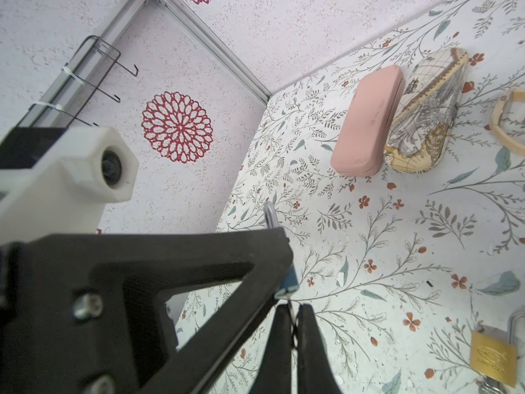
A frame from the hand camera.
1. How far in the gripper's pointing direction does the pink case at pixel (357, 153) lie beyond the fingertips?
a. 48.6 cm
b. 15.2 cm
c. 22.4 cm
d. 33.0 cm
c. 22.4 cm
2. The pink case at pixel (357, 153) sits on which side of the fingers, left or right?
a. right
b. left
a. right
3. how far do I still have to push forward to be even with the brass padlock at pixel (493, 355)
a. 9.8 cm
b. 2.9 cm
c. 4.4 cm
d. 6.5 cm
b. 2.9 cm
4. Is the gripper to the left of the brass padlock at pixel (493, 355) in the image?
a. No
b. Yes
b. Yes
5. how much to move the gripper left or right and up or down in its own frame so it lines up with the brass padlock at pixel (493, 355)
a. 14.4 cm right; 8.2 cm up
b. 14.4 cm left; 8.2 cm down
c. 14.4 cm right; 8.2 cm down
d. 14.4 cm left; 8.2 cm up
c. 14.4 cm right; 8.2 cm down
